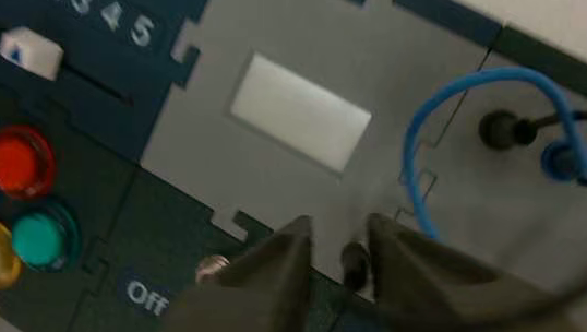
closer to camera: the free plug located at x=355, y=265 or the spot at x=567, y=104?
From the camera's viewpoint, the closer of the free plug located at x=355, y=265 and the spot at x=567, y=104 is the spot at x=567, y=104.

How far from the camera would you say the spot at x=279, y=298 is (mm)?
The camera sees the spot at x=279, y=298 at a depth of 85 millimeters.

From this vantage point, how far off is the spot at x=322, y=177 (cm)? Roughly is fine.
The z-distance from the camera to the spot at x=322, y=177 is 18 centimeters.

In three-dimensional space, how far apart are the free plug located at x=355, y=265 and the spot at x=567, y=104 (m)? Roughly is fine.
The distance from the free plug located at x=355, y=265 to the spot at x=567, y=104 is 0.09 meters.

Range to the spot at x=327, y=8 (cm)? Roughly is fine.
Along the camera's viewing axis, the spot at x=327, y=8 is 17 centimeters out.

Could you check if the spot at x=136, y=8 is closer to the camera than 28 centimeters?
Yes

